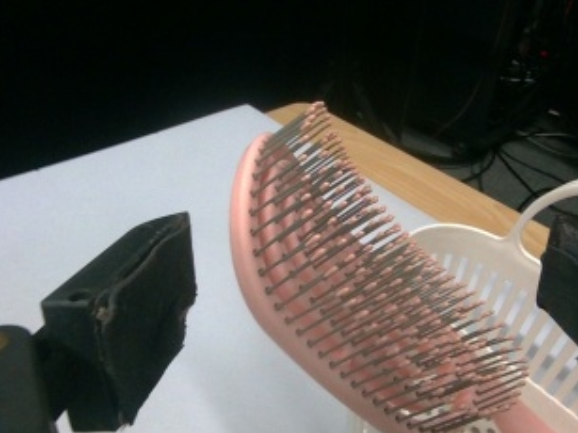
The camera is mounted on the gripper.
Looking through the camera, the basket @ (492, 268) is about 194 mm away.
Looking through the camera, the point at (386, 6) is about 1272 mm away.
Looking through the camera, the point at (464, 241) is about 196 mm away.
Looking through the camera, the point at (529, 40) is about 1503 mm away.
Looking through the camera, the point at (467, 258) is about 201 mm away.
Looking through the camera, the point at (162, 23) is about 1054 mm away.
